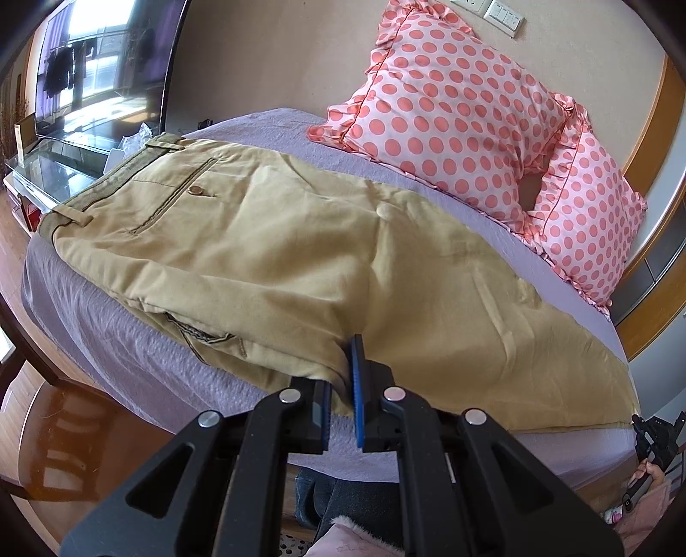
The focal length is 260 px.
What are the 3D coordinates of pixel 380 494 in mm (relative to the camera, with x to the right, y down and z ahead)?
(54, 303, 277)

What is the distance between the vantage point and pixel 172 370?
0.114 m

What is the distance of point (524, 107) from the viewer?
0.367m

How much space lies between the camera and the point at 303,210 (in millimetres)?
186

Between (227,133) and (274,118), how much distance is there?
0.436 feet

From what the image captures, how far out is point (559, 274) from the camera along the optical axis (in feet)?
1.511

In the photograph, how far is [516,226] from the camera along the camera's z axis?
47.0 cm

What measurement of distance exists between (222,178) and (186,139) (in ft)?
0.360

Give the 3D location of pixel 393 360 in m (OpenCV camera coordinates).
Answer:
(0.032, 0.050, 0.156)

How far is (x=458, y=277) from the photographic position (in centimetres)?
24.3

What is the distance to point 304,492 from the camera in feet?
1.538

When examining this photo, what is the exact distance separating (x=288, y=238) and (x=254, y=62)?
668 mm

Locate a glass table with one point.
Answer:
(52, 167)

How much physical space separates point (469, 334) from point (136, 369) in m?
0.246

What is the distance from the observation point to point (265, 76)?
0.516 m

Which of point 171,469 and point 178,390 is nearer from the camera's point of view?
point 171,469

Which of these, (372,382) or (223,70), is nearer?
(372,382)

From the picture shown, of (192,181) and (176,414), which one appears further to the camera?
(192,181)
